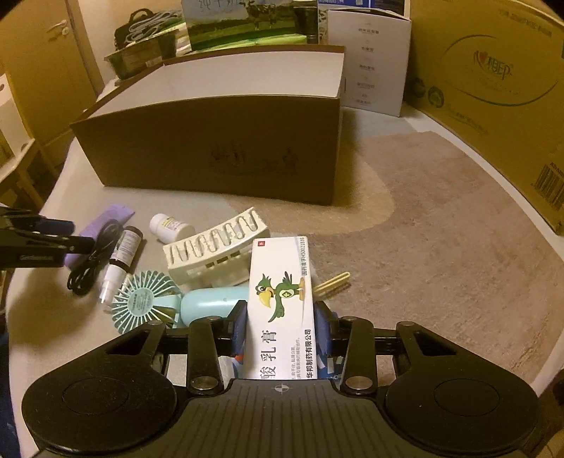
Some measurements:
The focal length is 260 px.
**Need the farther of the point at (220, 332) and the point at (94, 87) from the camera.**
point at (94, 87)

**From where the camera sits, does the point at (465, 103) lie nearer than the point at (420, 330)?**
no

**the point at (288, 254) or the point at (248, 319) nearer to camera**
point at (248, 319)

**How much distance separates the camera from the point at (150, 306), in centimetres?**
18.0

